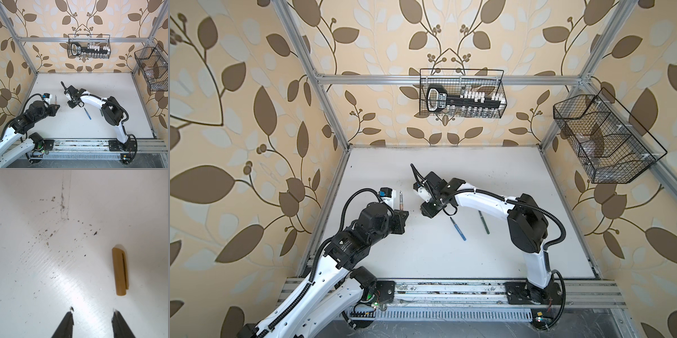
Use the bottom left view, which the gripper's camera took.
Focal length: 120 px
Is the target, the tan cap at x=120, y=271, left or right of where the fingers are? right
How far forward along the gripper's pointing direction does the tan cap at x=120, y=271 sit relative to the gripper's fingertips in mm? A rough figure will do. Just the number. 63
